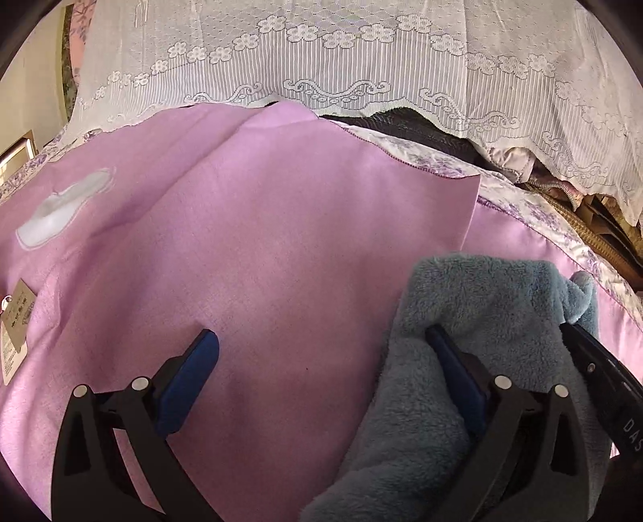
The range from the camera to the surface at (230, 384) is 0.096 meters.
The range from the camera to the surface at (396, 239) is 0.180 meters.
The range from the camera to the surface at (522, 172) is 0.298 meters.
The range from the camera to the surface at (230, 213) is 0.162 meters.
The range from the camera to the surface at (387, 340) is 0.122 meters.
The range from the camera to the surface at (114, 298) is 0.098 meters.
